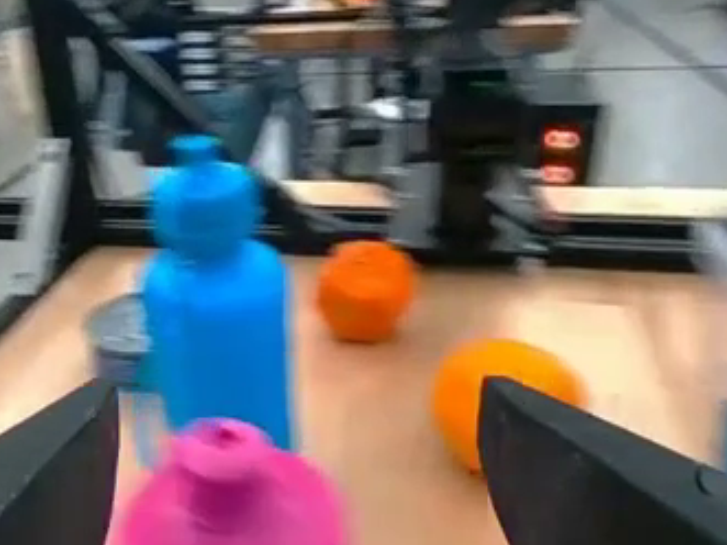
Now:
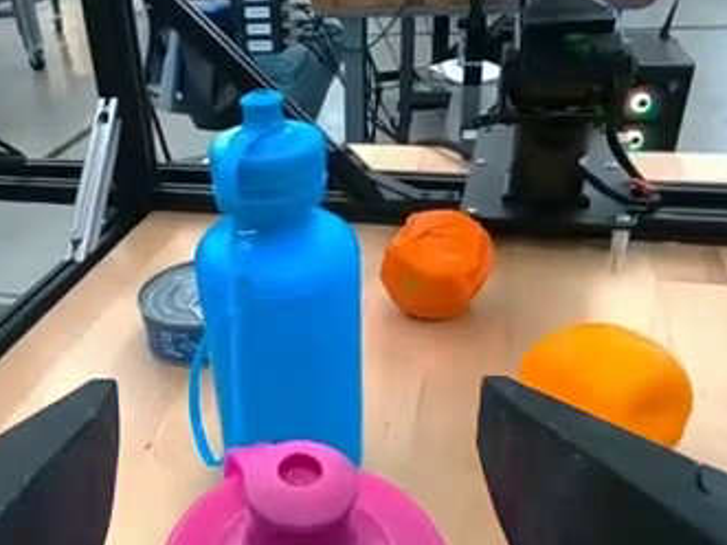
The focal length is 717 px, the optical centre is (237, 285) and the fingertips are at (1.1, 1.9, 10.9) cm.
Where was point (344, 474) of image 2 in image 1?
[260, 446]
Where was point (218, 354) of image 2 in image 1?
[164, 378]
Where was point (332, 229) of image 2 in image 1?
[265, 259]
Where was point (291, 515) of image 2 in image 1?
[214, 471]
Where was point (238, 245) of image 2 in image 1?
[179, 274]
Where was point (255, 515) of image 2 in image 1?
[189, 476]
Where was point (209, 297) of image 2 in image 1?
[155, 325]
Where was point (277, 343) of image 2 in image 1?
[218, 364]
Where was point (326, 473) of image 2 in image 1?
[246, 443]
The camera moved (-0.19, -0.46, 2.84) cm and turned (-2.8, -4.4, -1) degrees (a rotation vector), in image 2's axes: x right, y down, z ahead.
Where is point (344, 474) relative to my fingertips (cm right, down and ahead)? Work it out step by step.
In image 1: (260, 446)
Lens distortion: small
Corrected for the turn = (260, 446) rotated by (2.8, 4.4, 1) degrees = (312, 411)
Shift in y = 411 - 474 = -63 px
Pixels from centre = 411 - 285 = 126 px
Depth = (focal length * move down - pixels from centre * move ahead) / shift = (717 * (-0.46) - 126 * 2.84) / (-63) = (-329.82 - 357.84) / (-63) = -687.66 / (-63) = 10.9 cm
Right of the camera = (x - centre x) * depth / focal length = (344 - 237) * 10.9 / 717 = 1.6 cm
Down from the camera = (y - centre y) * depth / focal length = (474 - 285) * 10.9 / 717 = 2.9 cm
Offset = (right, down, depth) - fingertips = (1.6, 2.9, 10.9) - (1.1, 1.9, 10.9) = (0.5, 1.0, 0.0) cm
Would the fingertips close on that exact spot? yes
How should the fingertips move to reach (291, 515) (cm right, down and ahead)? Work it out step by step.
In image 1: (214, 471)
Lens distortion: small
Corrected for the turn = (214, 471) rotated by (2.8, 4.4, 1) degrees = (266, 434)
Shift in y = 434 - 515 = -81 px
Pixels from centre = 434 - 285 = 149 px
Depth = (focal length * move down - pixels from centre * move ahead) / shift = (717 * (-0.46) - 149 * 2.84) / (-81) = (-329.82 - 423.16) / (-81) = -752.98 / (-81) = 9.3 cm
Right of the camera = (x - centre x) * depth / focal length = (291 - 237) * 9.3 / 717 = 0.7 cm
Down from the camera = (y - centre y) * depth / focal length = (515 - 285) * 9.3 / 717 = 3.0 cm
Offset = (right, down, depth) - fingertips = (0.7, 3.0, 9.3) - (1.1, 1.9, 10.9) = (-0.4, 1.1, -1.6) cm
Would the fingertips close on that exact spot? yes
